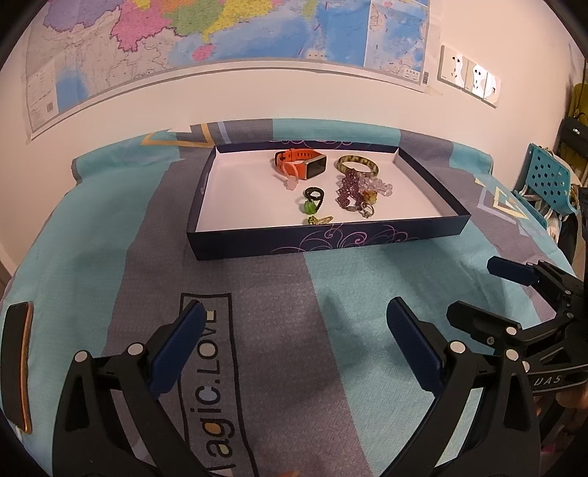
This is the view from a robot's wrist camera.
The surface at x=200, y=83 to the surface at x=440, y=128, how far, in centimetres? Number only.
50.5

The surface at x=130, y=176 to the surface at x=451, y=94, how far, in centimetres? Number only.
66.5

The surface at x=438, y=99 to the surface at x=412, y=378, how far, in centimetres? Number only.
51.6

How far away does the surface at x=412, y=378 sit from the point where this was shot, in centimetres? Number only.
11.6

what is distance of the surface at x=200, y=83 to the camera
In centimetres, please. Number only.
28.8

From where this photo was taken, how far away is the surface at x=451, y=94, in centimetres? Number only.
33.9

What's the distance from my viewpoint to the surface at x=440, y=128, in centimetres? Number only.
39.7

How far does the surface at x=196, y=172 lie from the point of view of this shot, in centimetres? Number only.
28.3

